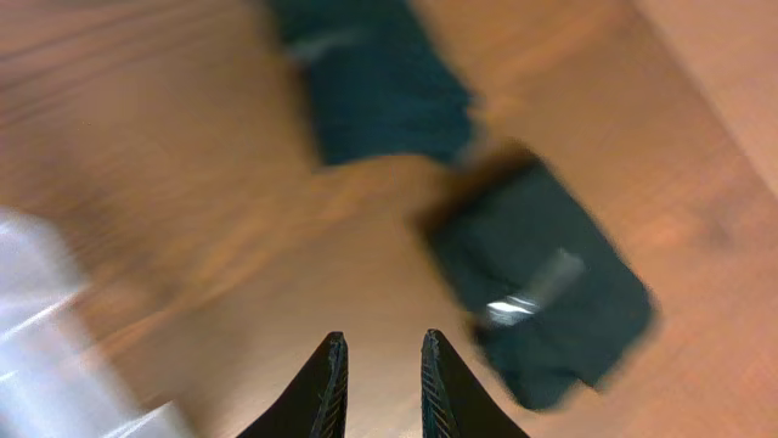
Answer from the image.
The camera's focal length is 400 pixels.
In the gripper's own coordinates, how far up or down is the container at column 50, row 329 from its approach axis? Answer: Down by 11.7cm
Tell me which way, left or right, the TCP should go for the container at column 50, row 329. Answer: Left
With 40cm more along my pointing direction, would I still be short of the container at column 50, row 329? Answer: Nope
